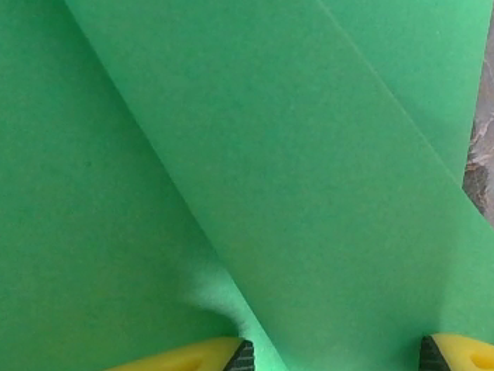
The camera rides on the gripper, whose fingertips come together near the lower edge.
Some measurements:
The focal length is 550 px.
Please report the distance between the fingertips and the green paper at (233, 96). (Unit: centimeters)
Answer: 5.2 centimeters
